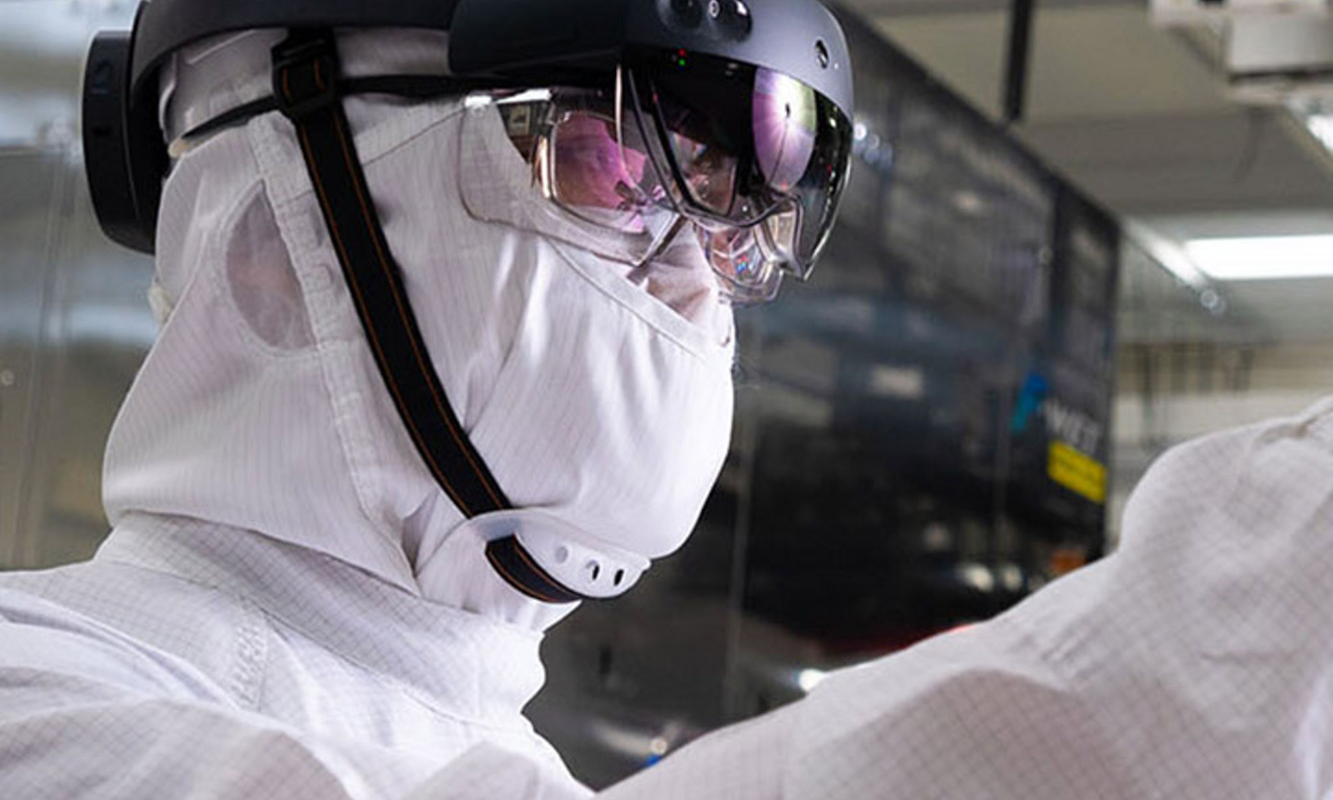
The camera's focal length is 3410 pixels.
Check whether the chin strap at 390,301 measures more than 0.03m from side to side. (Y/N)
N

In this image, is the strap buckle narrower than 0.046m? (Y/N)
Y

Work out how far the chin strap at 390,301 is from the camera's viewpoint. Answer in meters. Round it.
1.3m

